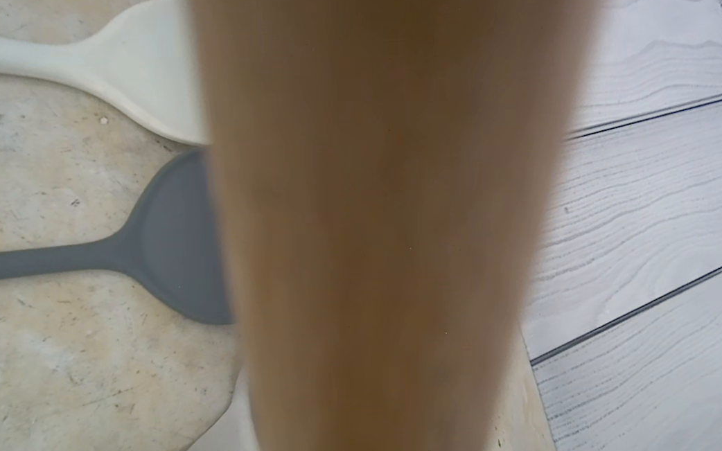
the spot at pixel x=684, y=112 to the spot at pixel x=698, y=55 dist (centimetres) = 4.7
viewer distance to the spot at pixel x=657, y=375 (centimetres) = 46.5
camera proximity the spot at pixel x=689, y=419 vs the spot at pixel x=103, y=356 = spot at pixel x=103, y=356
the spot at pixel x=85, y=441 depth (from camera) (centimetres) = 19.0
the spot at pixel x=684, y=112 z distance from camera (centimetres) = 44.0
far object the spot at pixel x=2, y=195 vs the spot at pixel x=698, y=55 = spot at pixel x=698, y=55
estimated 3D distance, the spot at pixel x=103, y=356 to the spot at pixel x=689, y=419 (centimetres) = 51.3
